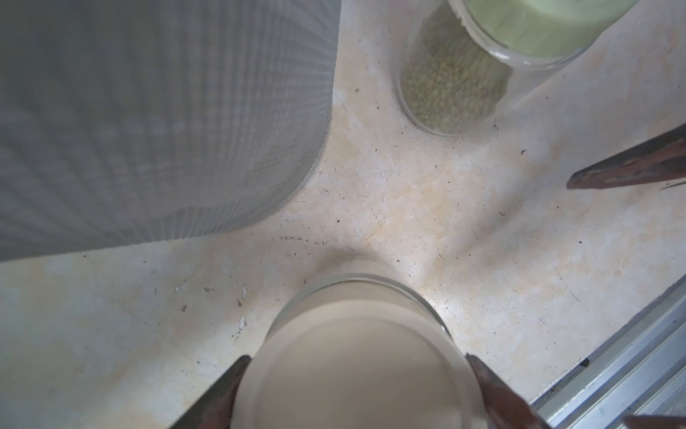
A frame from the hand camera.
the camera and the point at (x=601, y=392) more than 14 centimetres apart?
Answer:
yep
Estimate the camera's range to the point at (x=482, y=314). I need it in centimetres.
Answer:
Estimated at 19.7 centimetres.
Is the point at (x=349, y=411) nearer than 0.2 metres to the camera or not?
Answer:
yep
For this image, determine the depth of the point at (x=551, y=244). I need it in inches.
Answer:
8.0 inches from the camera.
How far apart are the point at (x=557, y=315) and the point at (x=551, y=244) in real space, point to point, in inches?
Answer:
It comes to 2.2 inches.
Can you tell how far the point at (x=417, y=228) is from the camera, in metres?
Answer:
I'd estimate 0.191 metres.
